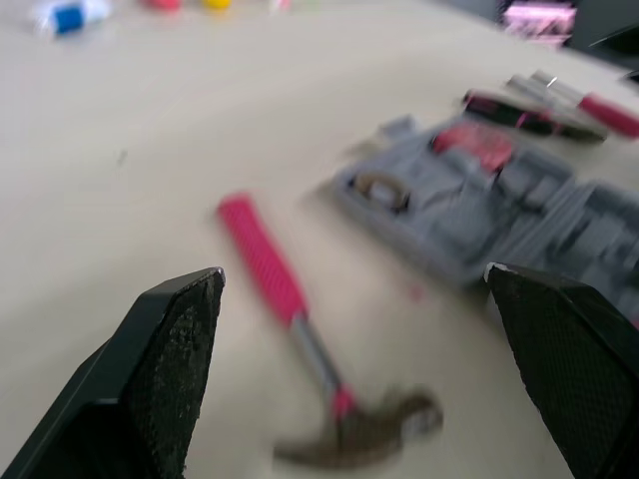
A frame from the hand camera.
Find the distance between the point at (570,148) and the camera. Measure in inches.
Estimated at 15.1 inches.
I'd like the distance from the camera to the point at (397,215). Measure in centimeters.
I'd estimate 24.8 centimeters.
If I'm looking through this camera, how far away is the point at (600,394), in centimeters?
6.4 centimeters from the camera.
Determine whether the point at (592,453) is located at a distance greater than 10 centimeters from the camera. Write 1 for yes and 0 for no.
0
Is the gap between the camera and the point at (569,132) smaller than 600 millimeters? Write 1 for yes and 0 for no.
1
